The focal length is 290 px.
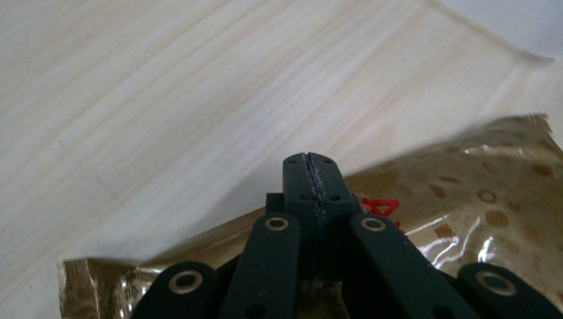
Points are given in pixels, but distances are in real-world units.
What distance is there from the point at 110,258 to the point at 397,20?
18.2cm

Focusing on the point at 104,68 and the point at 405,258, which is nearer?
the point at 405,258

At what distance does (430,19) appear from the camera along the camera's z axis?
16.1cm

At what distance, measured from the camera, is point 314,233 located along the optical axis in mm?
76

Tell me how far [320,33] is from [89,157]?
0.128 m

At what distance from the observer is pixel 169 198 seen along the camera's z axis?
121 mm

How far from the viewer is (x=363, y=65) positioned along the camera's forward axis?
5.81 inches

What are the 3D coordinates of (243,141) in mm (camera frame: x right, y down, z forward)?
(-17, -8, 131)

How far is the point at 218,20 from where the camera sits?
155mm

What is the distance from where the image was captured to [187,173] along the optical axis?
125 mm

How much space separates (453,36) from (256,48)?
0.108 meters

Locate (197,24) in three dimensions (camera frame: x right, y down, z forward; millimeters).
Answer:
(-45, -72, 153)

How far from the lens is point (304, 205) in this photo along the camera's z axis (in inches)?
2.95

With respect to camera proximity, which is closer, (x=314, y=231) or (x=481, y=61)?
(x=314, y=231)

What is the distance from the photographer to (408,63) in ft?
0.490

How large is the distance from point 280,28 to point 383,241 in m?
0.129

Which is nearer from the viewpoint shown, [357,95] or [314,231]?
[314,231]

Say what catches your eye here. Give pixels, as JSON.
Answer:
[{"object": "snack packet", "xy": [464, 193]}]
